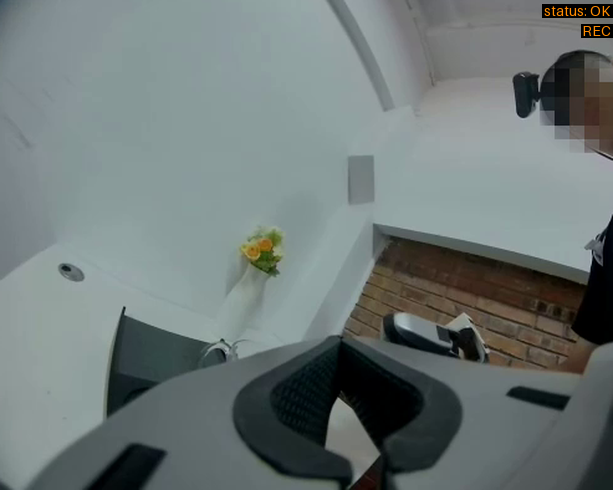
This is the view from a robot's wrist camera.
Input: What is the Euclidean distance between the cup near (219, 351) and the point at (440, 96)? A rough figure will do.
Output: 1889 mm.
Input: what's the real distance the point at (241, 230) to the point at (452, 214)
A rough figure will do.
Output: 767 mm.
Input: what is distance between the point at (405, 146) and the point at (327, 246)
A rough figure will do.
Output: 682 mm.
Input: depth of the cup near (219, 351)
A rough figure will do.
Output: 334 mm.
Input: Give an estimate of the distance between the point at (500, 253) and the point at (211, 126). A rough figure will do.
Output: 996 mm.
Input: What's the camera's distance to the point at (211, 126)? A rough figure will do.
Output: 485 mm.
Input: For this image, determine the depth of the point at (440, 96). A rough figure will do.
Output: 982 mm.
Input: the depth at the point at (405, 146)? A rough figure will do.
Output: 844 mm.
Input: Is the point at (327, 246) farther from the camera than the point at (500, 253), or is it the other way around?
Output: The point at (327, 246).
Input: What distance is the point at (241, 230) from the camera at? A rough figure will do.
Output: 614 mm.
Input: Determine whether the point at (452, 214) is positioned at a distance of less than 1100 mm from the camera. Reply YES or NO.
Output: YES.
